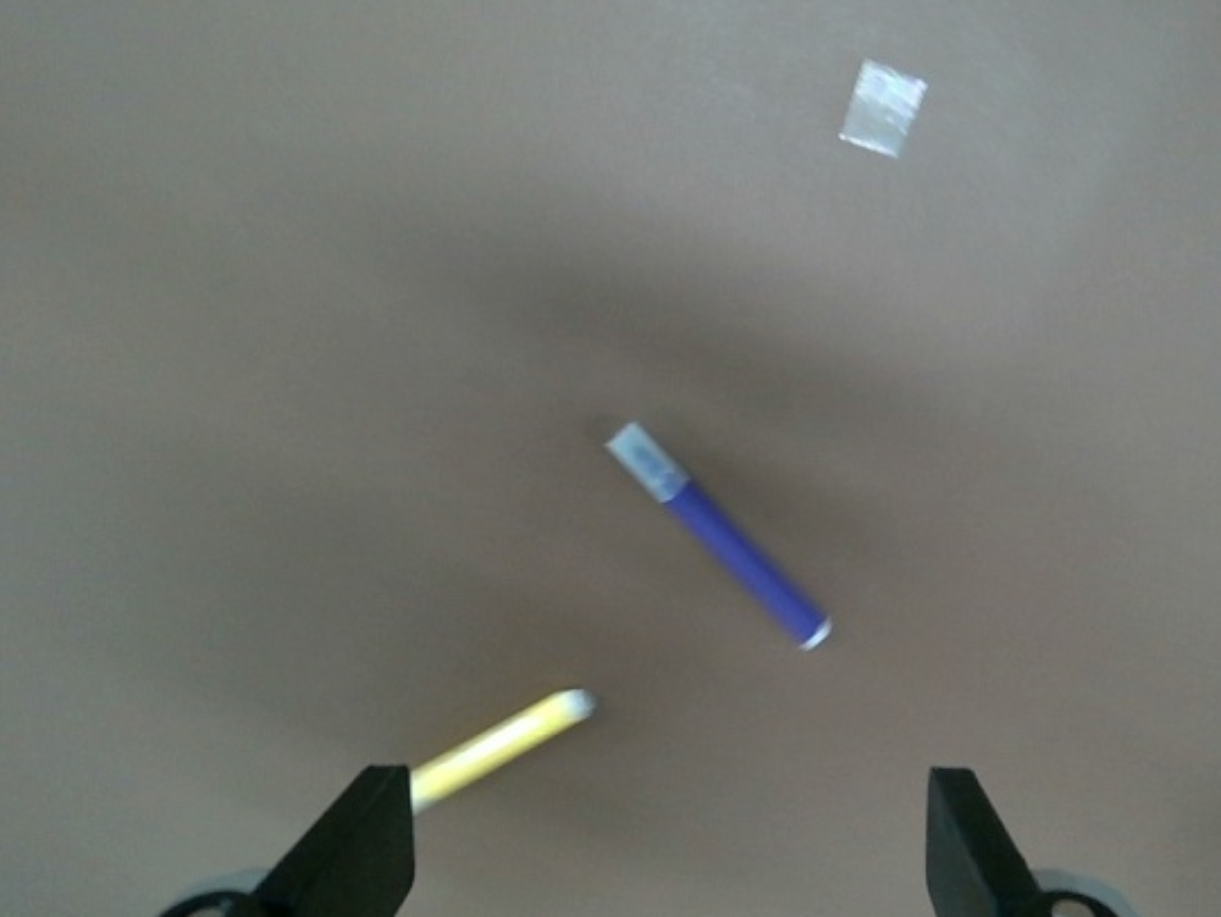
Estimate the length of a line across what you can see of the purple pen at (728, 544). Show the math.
Real size ~ 13.4 cm
Edges: (619, 432), (820, 638)
Size in pixels = sqrt((820 - 619)**2 + (638 - 432)**2) = 288 px
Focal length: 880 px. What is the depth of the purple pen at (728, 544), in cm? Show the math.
Depth = focal length * real size / size in pixels = 880 * 13.4 / 288 = 40.9 cm
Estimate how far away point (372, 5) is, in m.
0.33
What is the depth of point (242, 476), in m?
0.40
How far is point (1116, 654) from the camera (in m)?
0.41
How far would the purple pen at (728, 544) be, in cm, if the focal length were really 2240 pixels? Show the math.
Depth = focal length * real size / size in pixels = 2240 * 13.4 / 288 = 104.2 cm
